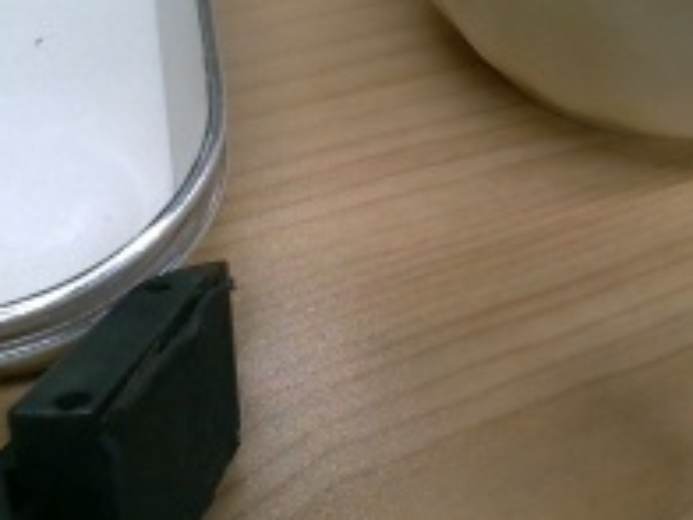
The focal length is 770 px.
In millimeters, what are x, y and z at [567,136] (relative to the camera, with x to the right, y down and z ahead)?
(41, -23, 138)

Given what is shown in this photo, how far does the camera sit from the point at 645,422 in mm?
109

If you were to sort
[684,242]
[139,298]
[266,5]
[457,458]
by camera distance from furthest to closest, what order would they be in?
[266,5] > [684,242] > [457,458] > [139,298]

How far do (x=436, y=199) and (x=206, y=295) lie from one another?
54mm

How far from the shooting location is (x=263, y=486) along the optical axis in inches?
4.02

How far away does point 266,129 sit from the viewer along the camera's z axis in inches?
5.30

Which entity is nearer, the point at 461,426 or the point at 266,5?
the point at 461,426

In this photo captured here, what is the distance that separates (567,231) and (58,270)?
0.259ft

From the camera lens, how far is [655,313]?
11.9cm

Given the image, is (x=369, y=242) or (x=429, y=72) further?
(x=429, y=72)

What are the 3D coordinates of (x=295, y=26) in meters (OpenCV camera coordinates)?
(-0.009, -0.045, 0.149)

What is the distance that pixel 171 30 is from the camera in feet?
0.44

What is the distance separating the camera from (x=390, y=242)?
12.3 centimetres

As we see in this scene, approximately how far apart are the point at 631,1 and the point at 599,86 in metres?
0.02

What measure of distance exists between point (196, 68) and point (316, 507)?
71 mm

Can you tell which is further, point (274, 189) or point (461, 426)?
point (274, 189)

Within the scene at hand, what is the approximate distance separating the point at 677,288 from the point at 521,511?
4.7 cm

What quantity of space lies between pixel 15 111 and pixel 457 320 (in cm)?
7.7

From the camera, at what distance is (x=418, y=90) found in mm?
142

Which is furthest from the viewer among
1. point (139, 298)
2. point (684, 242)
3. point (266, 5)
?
point (266, 5)

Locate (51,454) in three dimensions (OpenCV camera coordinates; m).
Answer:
(-0.023, 0.016, 0.063)

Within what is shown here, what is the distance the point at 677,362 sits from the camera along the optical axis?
0.374ft

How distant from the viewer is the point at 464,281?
120 mm
